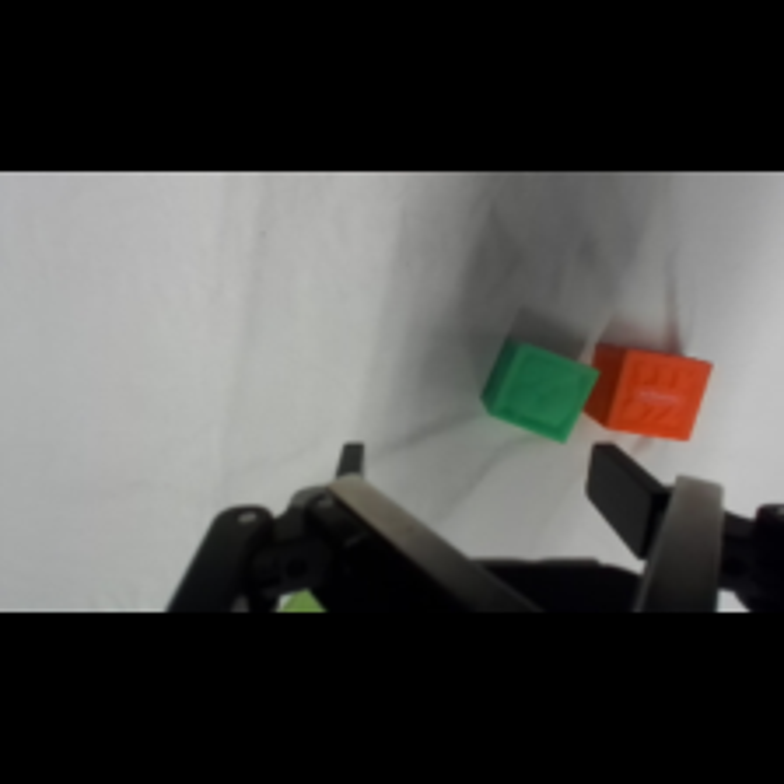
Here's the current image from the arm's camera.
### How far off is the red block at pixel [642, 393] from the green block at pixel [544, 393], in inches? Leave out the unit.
2.5

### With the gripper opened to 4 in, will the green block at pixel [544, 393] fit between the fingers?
yep

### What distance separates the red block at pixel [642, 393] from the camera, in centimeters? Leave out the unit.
28.8

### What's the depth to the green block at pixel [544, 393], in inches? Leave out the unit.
12.0

